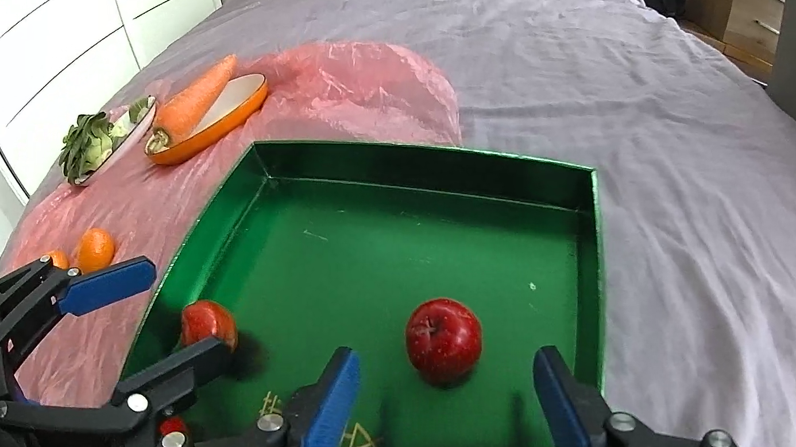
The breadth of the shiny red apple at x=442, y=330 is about 2.9 cm.
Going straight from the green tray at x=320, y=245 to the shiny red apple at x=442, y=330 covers 10.0 cm.
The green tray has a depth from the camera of 19.3 cm.
